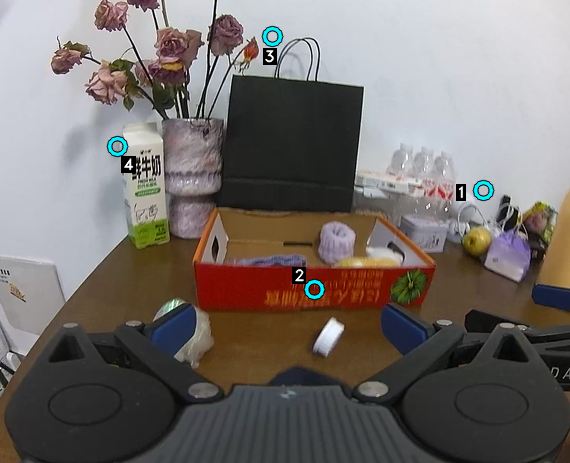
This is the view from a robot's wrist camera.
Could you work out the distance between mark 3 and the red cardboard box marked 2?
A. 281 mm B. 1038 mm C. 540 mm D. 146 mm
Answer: C
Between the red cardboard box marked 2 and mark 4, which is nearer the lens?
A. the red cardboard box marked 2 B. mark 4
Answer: A
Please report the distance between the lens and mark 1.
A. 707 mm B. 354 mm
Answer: A
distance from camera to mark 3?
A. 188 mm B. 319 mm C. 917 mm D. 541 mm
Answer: D
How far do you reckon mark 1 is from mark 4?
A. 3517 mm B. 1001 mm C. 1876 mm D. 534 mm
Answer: B
